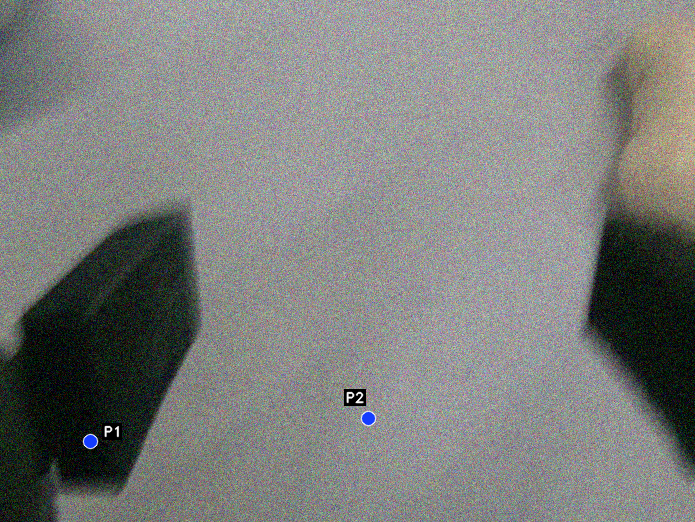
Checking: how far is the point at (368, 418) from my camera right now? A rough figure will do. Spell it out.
sixteen centimetres
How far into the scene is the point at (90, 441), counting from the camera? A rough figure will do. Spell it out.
eight centimetres
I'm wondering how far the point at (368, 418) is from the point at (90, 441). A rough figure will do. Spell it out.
ten centimetres
